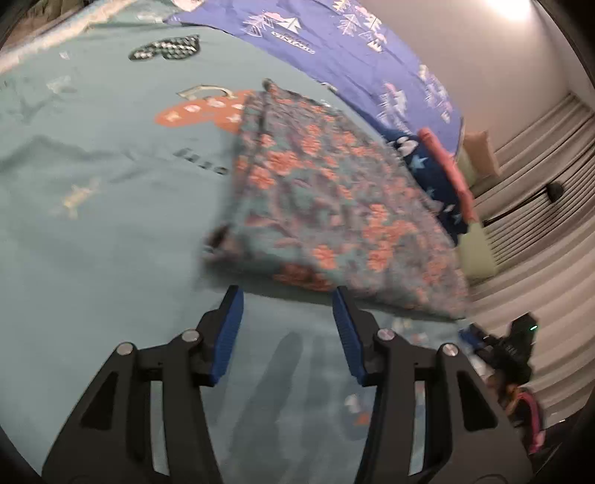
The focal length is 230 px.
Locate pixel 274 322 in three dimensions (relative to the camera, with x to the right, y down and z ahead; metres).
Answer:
(-0.008, 0.052, 0.127)

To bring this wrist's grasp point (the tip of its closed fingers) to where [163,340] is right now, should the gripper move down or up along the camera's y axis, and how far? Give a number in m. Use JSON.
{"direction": "down", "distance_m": 0.021}

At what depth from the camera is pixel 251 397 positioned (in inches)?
3.93

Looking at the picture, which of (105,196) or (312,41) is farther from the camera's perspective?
(312,41)

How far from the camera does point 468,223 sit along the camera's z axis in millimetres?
470

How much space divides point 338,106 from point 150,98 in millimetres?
335

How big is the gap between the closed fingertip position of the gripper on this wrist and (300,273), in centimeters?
1.5

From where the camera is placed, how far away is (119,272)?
0.356 feet

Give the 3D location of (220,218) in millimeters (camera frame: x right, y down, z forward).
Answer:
(-45, -11, 151)

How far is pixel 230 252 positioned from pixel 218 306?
3.1 cm

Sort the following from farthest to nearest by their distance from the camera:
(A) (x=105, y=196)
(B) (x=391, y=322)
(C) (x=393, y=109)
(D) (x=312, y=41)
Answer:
(C) (x=393, y=109)
(D) (x=312, y=41)
(B) (x=391, y=322)
(A) (x=105, y=196)

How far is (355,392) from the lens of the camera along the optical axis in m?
0.124

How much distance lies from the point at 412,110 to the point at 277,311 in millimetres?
1173

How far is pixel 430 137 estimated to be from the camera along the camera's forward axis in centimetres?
49.5

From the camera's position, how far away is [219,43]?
1.145ft

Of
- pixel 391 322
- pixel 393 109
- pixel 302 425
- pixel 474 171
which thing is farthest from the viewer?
pixel 474 171

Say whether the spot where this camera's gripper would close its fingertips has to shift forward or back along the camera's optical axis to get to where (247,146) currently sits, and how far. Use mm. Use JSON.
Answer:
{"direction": "forward", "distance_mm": 48}

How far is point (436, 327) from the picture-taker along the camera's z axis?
0.756 ft

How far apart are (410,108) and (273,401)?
120.7 centimetres

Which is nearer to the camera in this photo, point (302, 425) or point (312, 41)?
point (302, 425)

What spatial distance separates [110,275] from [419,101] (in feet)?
4.324

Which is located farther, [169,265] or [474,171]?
[474,171]

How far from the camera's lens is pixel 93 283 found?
98mm

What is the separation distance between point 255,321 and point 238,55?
477 mm

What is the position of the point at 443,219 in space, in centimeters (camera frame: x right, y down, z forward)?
(36.7, -3.7, 44.7)

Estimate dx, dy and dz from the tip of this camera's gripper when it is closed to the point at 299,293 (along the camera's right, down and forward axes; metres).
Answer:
(0.008, 0.003, 0.014)

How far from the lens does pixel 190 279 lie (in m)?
0.123
